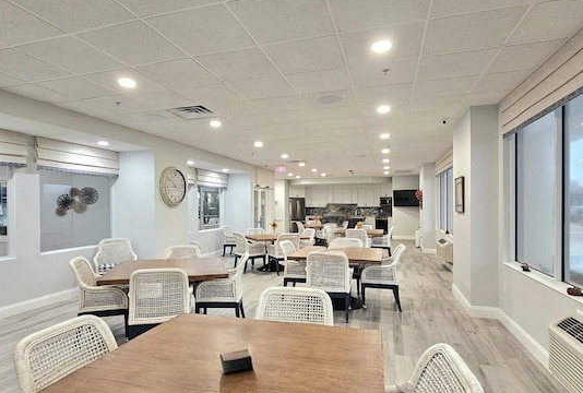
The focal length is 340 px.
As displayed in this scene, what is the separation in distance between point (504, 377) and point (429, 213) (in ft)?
26.9

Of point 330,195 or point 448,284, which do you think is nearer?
point 448,284

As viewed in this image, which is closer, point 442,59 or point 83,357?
point 83,357

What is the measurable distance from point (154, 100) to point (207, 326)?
315 cm

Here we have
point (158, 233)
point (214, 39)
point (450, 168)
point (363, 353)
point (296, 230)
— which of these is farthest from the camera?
point (296, 230)

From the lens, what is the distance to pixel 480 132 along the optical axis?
4441 millimetres

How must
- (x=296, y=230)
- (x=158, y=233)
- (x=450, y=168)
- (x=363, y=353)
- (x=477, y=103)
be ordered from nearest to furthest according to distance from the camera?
(x=363, y=353) < (x=477, y=103) < (x=158, y=233) < (x=450, y=168) < (x=296, y=230)

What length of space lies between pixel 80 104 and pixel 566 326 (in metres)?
5.30

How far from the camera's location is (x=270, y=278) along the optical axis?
6.79 metres

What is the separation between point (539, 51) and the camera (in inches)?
115

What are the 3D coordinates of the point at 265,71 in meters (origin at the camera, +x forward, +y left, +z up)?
(3.20, 0.25, 1.17)

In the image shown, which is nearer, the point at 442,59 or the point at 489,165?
the point at 442,59

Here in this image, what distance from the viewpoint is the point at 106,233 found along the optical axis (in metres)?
6.26

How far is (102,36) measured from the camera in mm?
2503

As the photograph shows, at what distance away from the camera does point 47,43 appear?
8.48 feet

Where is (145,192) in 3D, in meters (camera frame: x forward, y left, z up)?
(5.98, 2.64, 0.06)

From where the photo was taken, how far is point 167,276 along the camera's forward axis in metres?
2.83

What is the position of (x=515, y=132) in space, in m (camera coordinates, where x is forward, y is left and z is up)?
(3.96, -2.54, 0.72)

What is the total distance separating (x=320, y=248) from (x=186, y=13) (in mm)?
4369

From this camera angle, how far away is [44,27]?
2368 millimetres

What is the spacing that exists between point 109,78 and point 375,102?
116 inches

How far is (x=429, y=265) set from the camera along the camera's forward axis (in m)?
8.26

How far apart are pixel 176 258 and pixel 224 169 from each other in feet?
16.7
